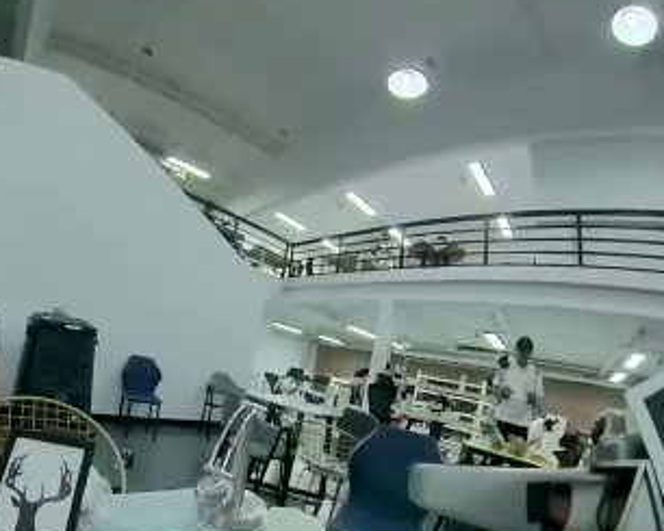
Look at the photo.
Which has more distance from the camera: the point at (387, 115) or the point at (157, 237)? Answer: The point at (387, 115).
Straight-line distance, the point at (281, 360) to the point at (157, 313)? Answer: 2.44 m.
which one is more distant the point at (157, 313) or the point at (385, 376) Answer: The point at (385, 376).
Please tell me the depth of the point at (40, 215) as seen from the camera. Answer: 2.26 m.
